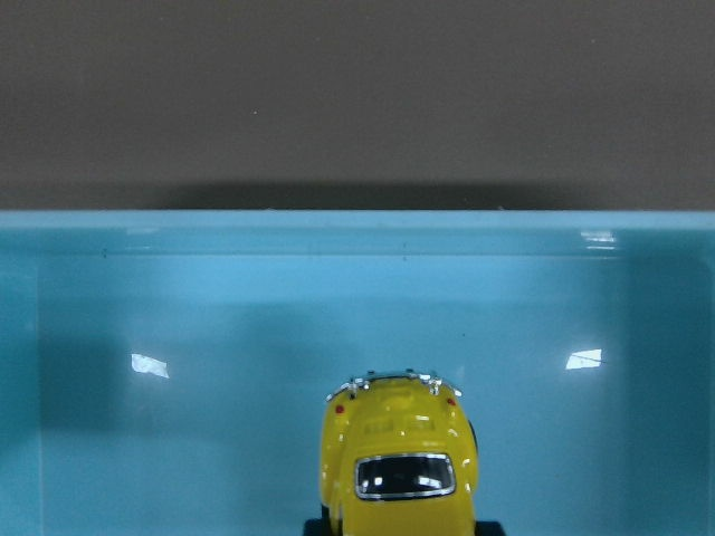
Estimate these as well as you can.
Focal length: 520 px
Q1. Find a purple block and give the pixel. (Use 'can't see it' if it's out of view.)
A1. can't see it

Q2. Give a pixel on the car, and its distance along the optical axis in millimeters. (Use 'can't see it' if it's out of view.)
A2. (399,459), 140 mm

Q3. dist pixel (460,296) to pixel (74,142), in millimeters?
A3. 194 mm

